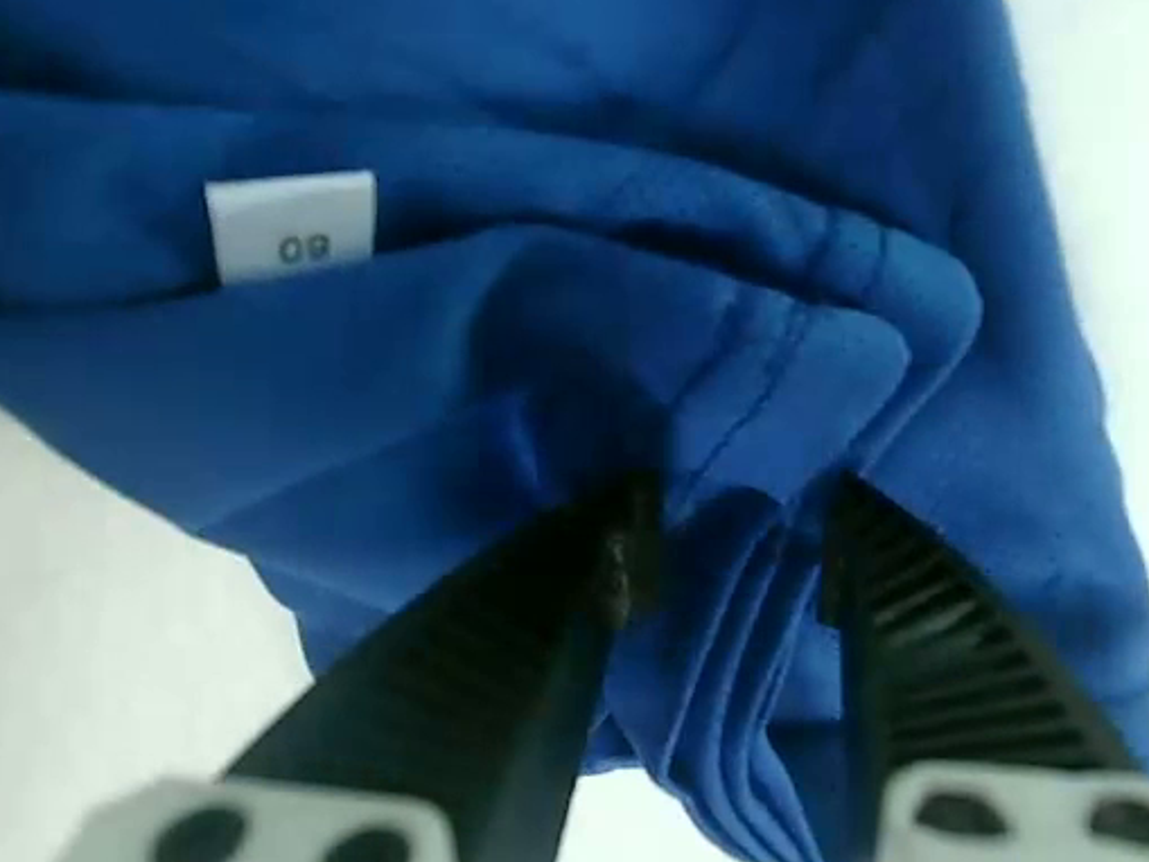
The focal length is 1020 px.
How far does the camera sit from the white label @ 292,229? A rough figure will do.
Close to 0.13 m.
